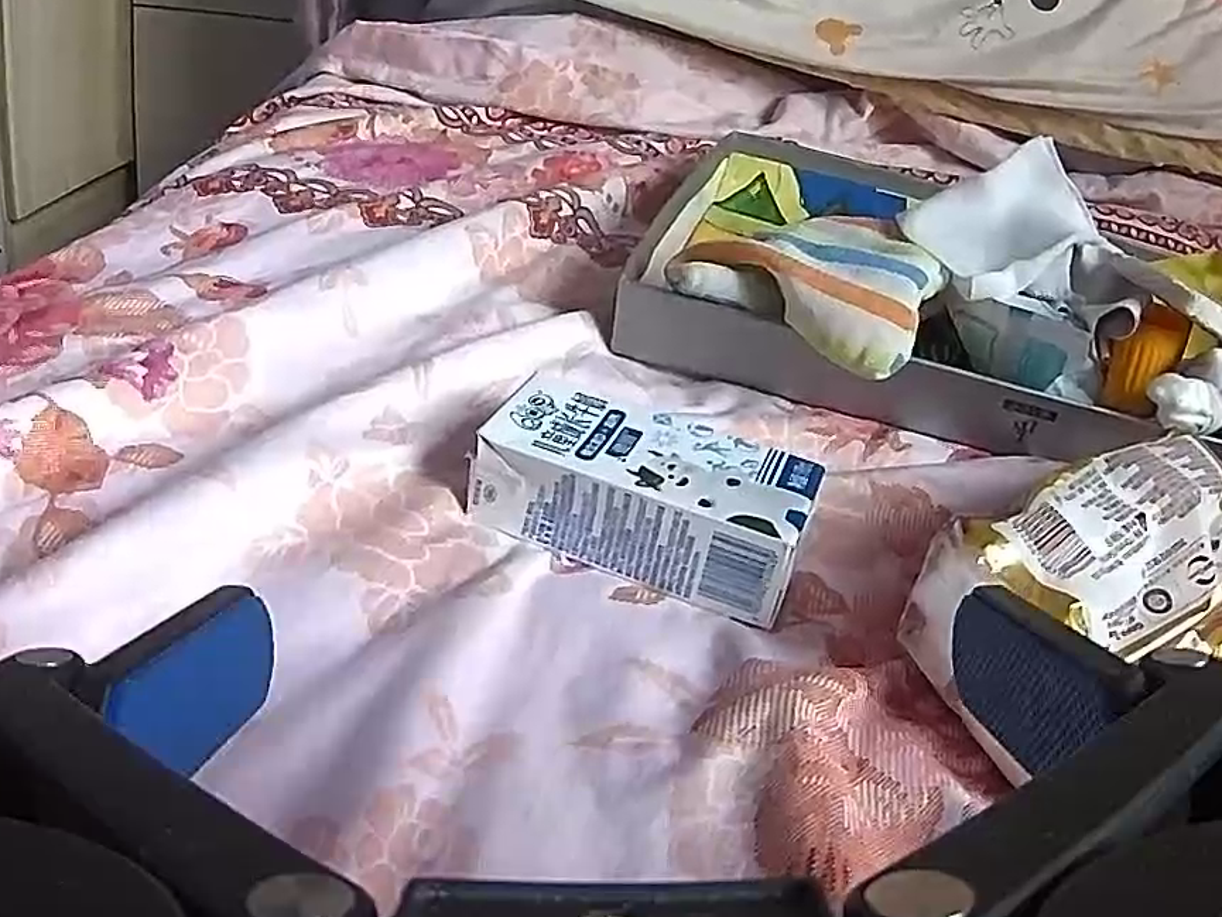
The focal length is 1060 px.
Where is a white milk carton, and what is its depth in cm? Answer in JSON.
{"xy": [644, 492], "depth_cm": 33.8}
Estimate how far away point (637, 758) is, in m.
0.276
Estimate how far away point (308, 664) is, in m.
0.284
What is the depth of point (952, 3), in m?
0.724
